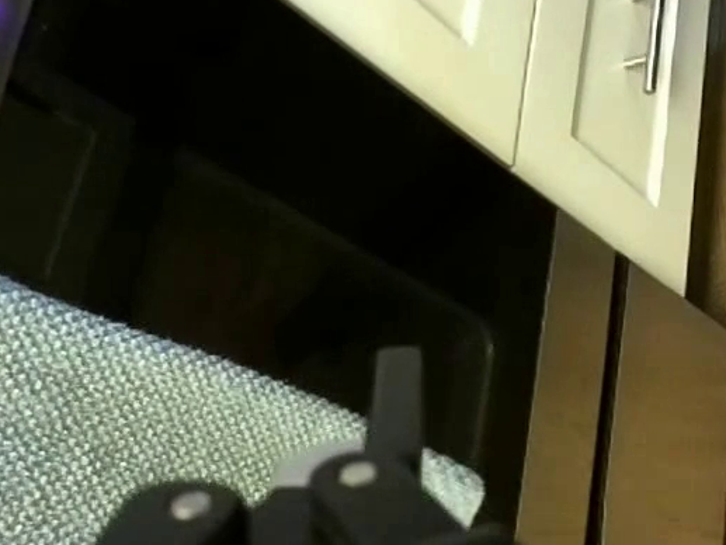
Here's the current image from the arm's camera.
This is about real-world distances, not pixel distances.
[INFO] point column 215, row 427 distance from point column 245, row 392: 1.9 cm.
[INFO] point column 343, row 274 to point column 10, row 298 dist: 27.4 cm.
[INFO] point-to-point distance point column 603, row 461–point column 156, row 417: 49.5 cm.
[INFO] distance from camera to point column 603, row 461: 82.9 cm.
[INFO] closest between point column 10, row 298 and point column 304, row 278: Point column 10, row 298.
